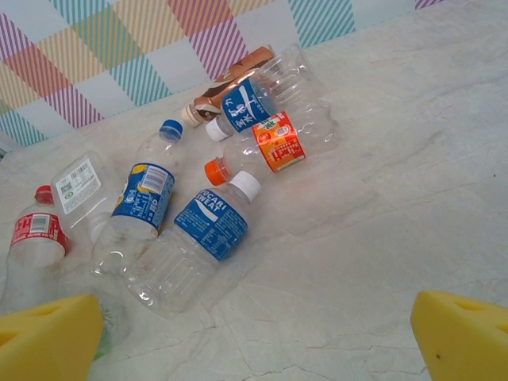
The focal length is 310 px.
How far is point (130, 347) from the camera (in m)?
0.31
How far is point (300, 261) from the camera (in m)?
0.30
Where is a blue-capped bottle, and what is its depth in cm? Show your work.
Pixel: (136, 217)
Endpoints: (122, 190), (165, 210)
Apparent size = sqrt((165 - 122)**2 + (210 - 190)**2) = 47 px
Physical size ~ 5.4 cm
Distance = focal length * physical size / apparent size = 310 * 5.4 / 47 = 35.6 cm
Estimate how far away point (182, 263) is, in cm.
29.2
